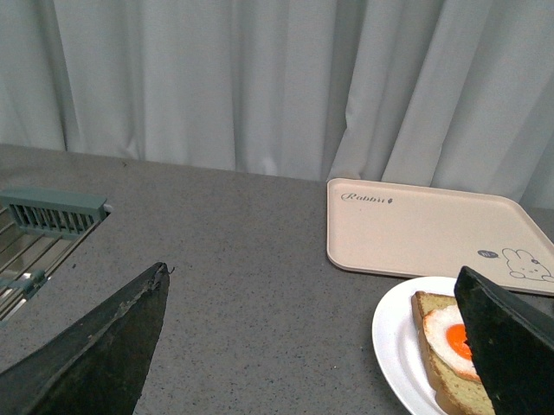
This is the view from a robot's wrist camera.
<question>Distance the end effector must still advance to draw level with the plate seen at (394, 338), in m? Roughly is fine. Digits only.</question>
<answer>0.18</answer>
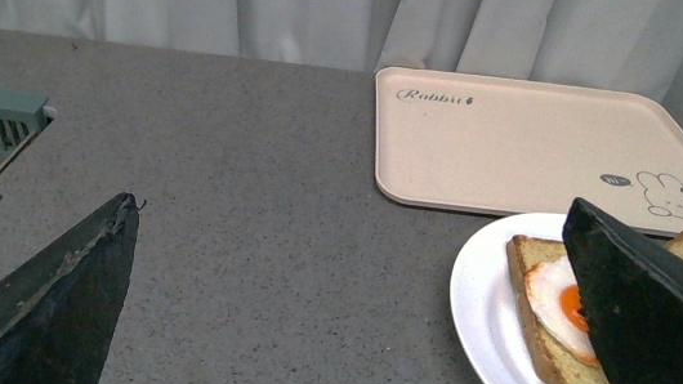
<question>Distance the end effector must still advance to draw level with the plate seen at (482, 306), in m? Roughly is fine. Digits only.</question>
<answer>0.18</answer>
